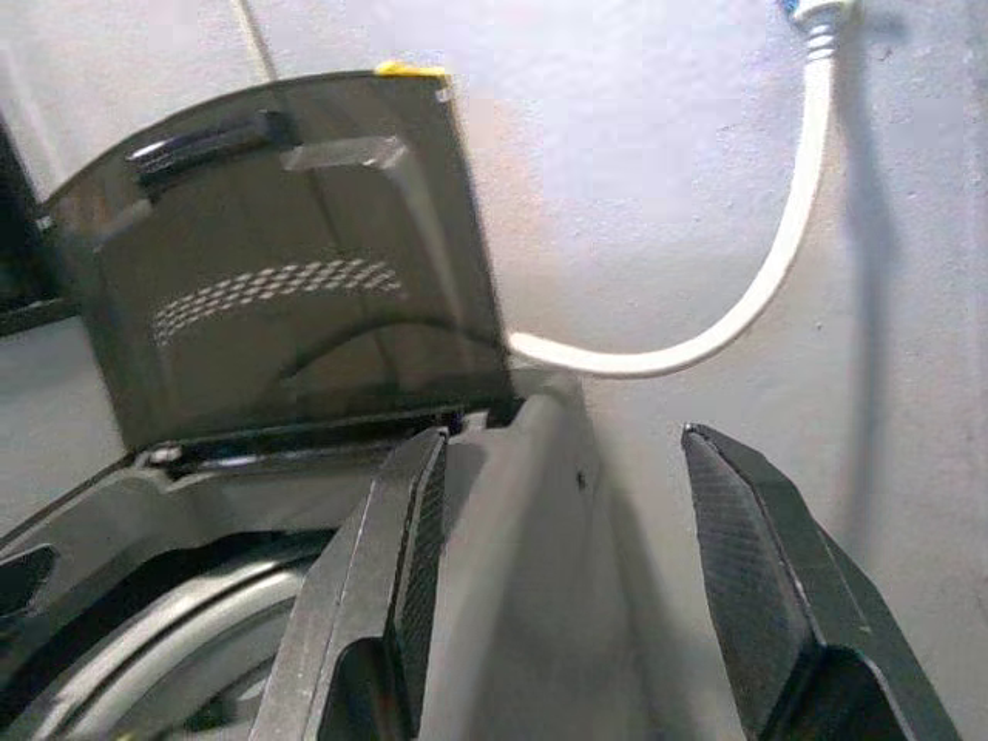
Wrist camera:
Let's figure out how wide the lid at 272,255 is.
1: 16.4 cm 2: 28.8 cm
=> 2: 28.8 cm
